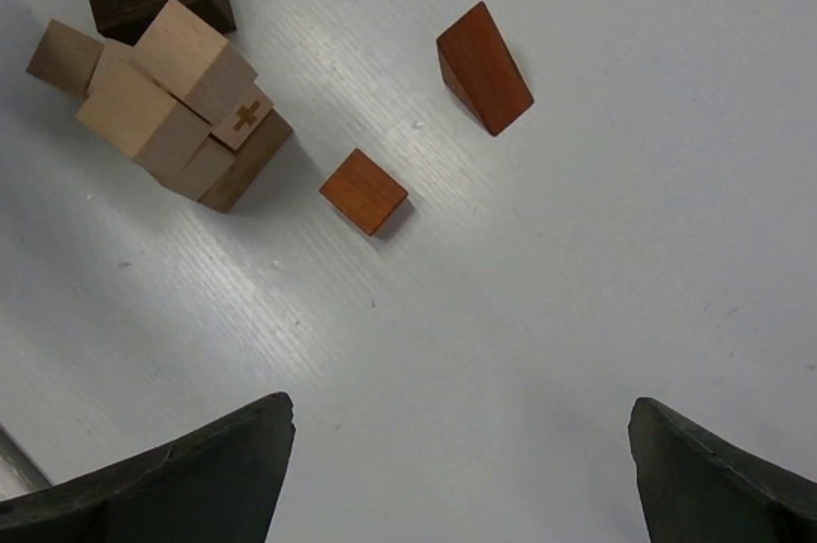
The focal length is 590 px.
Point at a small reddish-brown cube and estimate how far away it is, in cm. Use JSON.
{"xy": [364, 192], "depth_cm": 29.7}
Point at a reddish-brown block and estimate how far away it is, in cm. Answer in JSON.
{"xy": [479, 72], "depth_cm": 29.1}
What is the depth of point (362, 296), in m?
0.315
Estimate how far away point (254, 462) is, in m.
0.126
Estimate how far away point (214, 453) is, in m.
0.107
